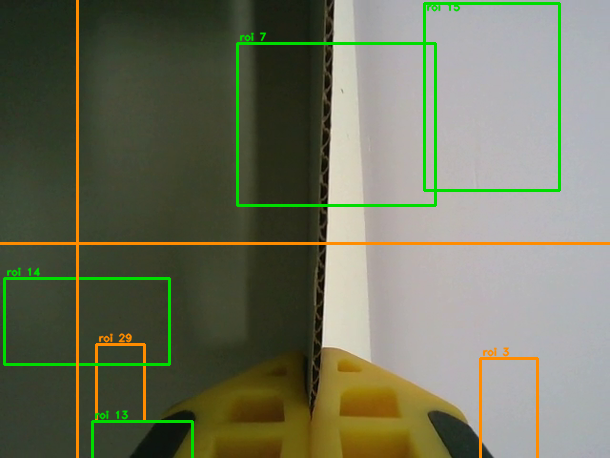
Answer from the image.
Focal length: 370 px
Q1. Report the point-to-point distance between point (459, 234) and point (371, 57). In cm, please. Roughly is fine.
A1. The vector from point (459, 234) to point (371, 57) has a length of 23 cm.

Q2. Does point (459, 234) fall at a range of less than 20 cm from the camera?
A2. No

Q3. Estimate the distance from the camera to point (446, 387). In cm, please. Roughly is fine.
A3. From the lens, point (446, 387) is about 44 cm away.

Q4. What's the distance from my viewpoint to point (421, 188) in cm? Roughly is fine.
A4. Point (421, 188) appears at a camera distance of 43 cm.

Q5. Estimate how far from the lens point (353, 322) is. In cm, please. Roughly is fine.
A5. The range from the camera to point (353, 322) is 40 cm.

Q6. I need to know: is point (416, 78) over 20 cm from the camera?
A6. Yes

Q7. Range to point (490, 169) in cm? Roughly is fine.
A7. Along the camera's viewing axis, point (490, 169) is 40 cm out.

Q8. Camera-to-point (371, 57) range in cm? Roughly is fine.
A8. The picture puts point (371, 57) at a depth of 43 cm.

